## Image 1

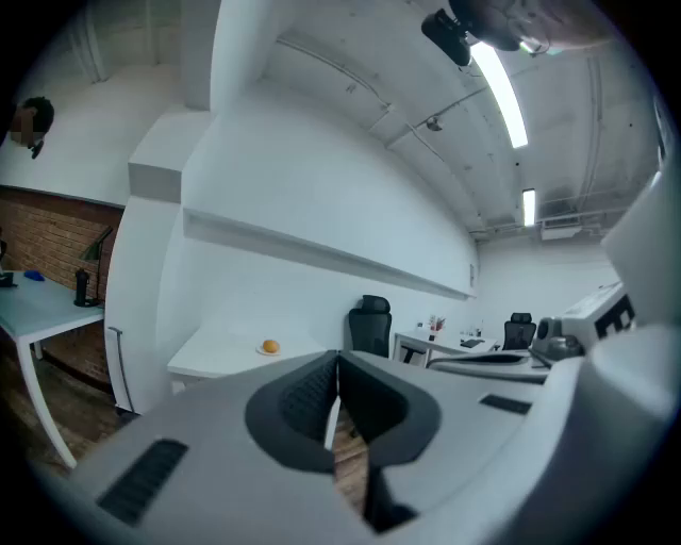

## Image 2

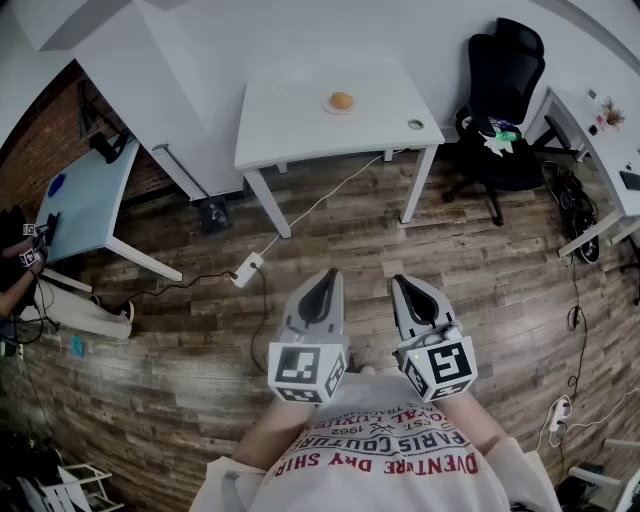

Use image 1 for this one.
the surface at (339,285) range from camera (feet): 4.7
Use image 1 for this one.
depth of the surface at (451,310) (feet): 9.1
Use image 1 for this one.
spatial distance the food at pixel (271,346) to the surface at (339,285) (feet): 2.7
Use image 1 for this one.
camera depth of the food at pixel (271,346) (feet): 2.4
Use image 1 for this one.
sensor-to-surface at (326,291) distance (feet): 4.5
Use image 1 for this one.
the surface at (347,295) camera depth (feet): 4.8
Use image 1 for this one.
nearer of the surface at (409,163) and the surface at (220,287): surface at (220,287)
